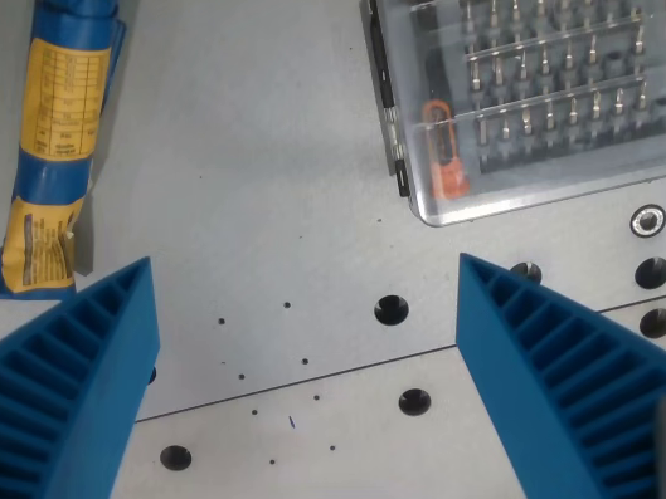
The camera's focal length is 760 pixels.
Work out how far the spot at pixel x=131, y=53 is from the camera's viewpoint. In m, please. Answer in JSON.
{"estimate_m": 0.347}

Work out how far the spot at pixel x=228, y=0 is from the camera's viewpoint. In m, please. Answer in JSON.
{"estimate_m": 0.339}

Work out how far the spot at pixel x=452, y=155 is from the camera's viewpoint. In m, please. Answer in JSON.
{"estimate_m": 0.353}

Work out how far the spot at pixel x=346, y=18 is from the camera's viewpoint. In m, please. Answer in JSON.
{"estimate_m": 0.344}

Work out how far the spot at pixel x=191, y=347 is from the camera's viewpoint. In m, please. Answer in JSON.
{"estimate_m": 0.411}

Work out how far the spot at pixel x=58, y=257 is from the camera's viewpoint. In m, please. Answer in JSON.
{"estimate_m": 0.355}

